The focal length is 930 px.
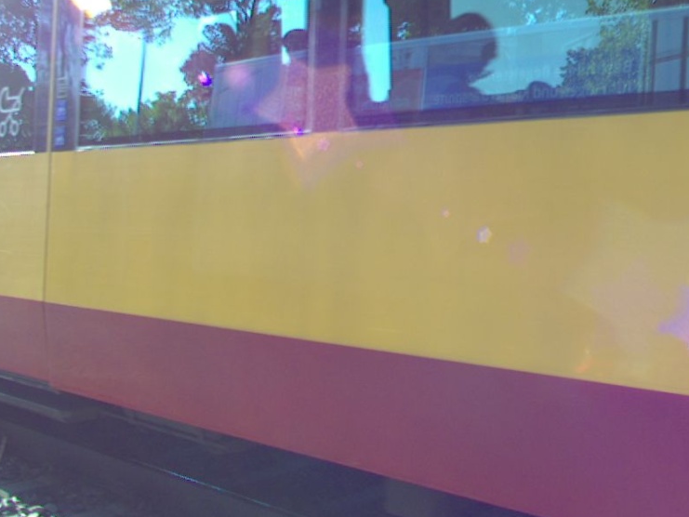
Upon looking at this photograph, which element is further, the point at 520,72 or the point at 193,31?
the point at 193,31

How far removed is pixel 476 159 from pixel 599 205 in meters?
0.41

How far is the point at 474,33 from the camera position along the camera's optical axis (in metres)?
2.49

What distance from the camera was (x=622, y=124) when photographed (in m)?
2.23

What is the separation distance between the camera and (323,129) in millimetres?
2975

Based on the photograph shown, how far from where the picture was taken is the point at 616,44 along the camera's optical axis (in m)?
2.34

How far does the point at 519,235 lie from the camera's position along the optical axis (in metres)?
2.44

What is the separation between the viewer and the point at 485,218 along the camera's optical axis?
2.52 meters

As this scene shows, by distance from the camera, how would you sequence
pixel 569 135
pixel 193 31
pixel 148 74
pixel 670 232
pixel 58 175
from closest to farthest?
1. pixel 670 232
2. pixel 569 135
3. pixel 58 175
4. pixel 148 74
5. pixel 193 31

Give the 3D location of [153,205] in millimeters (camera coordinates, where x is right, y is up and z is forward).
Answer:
(-726, 197, 3580)

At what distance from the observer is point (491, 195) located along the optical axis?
250cm

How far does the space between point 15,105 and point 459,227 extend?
8.73 ft

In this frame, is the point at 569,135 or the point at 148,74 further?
the point at 148,74

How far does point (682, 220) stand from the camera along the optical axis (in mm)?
2123

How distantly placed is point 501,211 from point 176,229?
4.75ft

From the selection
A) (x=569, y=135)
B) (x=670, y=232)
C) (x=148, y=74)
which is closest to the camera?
(x=670, y=232)

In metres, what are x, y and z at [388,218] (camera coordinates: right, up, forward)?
(0.13, 0.12, 2.75)

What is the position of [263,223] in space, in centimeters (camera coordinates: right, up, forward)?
(-27, 12, 314)

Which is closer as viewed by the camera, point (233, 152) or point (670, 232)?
point (670, 232)

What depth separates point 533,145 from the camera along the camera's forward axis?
2.41 metres

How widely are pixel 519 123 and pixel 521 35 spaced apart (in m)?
0.25

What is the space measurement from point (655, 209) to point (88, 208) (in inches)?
98.9

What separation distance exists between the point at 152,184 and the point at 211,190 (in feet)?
1.25
